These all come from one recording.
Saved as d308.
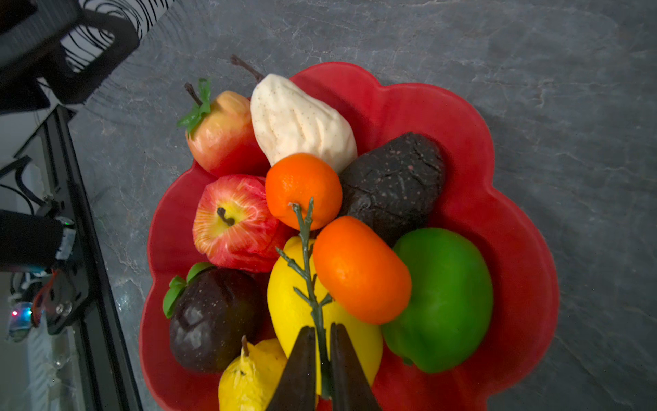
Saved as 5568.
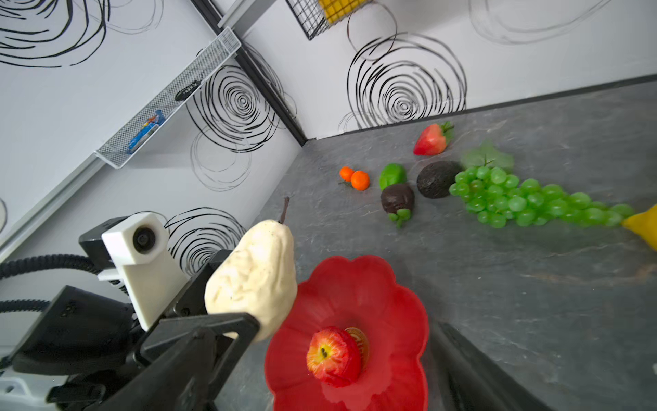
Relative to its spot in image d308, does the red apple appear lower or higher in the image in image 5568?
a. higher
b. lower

b

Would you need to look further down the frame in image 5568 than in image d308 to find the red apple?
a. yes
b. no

a

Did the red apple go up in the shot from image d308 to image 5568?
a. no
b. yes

a

